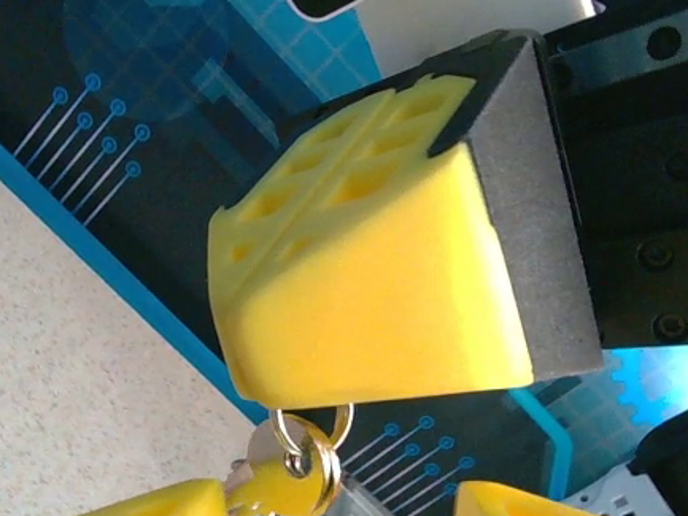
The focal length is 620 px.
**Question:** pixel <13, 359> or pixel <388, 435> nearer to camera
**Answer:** pixel <13, 359>

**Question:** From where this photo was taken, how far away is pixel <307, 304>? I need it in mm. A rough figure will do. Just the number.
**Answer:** 77

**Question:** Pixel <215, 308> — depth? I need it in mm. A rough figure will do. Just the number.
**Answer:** 82

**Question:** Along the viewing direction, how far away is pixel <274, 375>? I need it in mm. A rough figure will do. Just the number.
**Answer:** 78

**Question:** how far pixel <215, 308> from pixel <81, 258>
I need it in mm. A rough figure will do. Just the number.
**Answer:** 650

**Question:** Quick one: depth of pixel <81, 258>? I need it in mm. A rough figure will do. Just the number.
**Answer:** 673

